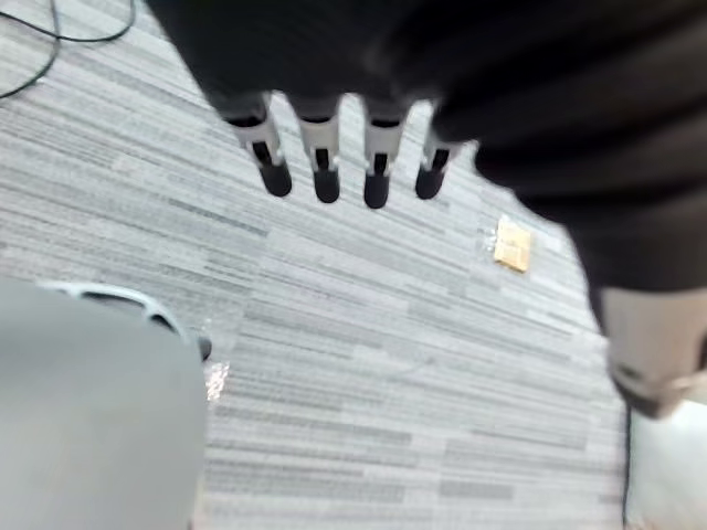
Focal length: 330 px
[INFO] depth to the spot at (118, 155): 20.6 in
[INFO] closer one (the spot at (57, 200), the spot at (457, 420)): The spot at (57, 200)
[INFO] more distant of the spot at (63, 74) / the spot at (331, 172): The spot at (63, 74)
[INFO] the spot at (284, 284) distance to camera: 23.5 in
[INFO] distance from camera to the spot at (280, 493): 21.5 in
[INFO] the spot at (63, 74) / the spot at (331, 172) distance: 23.3 in
